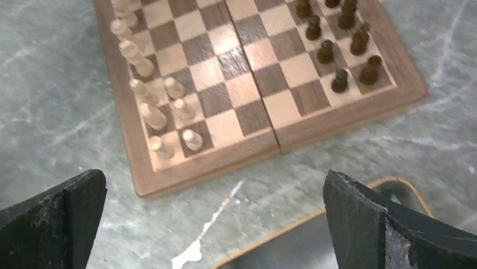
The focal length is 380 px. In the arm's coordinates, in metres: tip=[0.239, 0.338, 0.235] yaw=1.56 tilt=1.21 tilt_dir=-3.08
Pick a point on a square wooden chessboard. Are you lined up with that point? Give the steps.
Square wooden chessboard: at (219, 29)
Where the gripper would land, going straight down: (264, 229)
Gap right in the image ~ -0.039 m
Gap up in the image ~ 0.202 m
Image right, in the arm's axes = (cos(yaw), sin(yaw)) = (cos(1.56), sin(1.56)) = (0.011, 1.000)
Image up, in the arm's axes = (-sin(yaw), cos(yaw)) = (-1.000, 0.011)
Move = gap right * image right + gap up * image up = -0.039 * (0.011, 1.000) + 0.202 * (-1.000, 0.011) = (-0.202, -0.037) m
Goal = tip + move = (0.239, 0.338) + (-0.202, -0.037) = (0.037, 0.301) m
Length of the move = sqrt((-0.202)**2 + (-0.037)**2) = 0.205 m
Lined up (within 0.02 m)? 0.205 >= 0.02, so no
